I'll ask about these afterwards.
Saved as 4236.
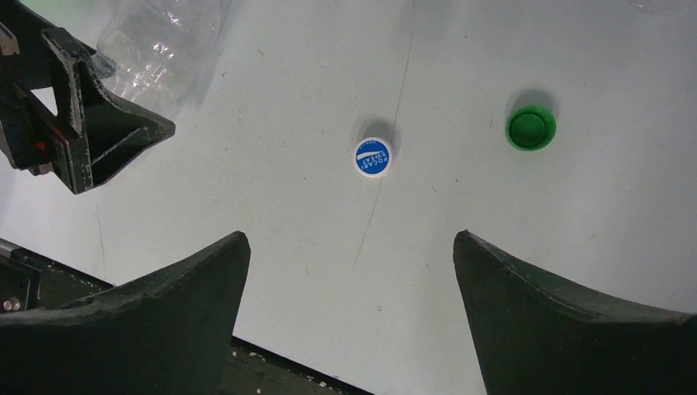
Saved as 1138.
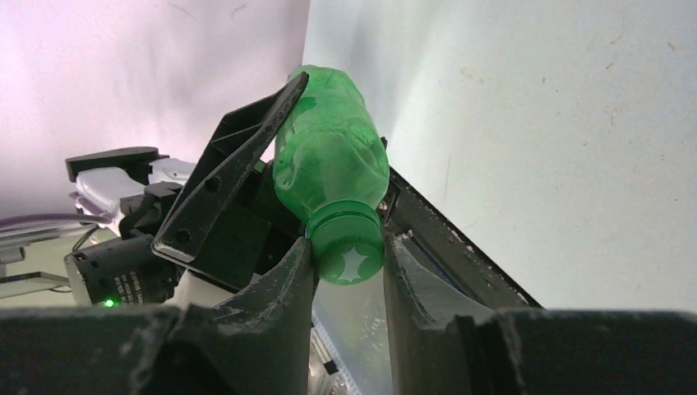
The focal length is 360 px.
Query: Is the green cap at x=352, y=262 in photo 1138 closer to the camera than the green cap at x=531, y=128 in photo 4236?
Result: yes
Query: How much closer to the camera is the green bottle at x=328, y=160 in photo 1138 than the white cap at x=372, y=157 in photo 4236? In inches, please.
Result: 3.5 inches
